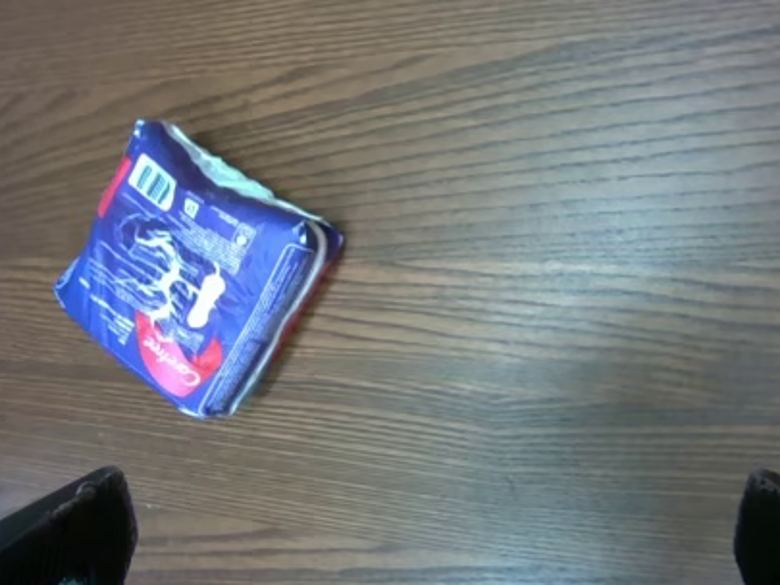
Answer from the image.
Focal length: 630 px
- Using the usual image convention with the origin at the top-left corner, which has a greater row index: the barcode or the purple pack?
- the purple pack
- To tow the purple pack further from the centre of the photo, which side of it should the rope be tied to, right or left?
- left
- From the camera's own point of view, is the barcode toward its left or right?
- left
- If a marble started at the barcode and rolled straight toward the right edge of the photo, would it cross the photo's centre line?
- yes
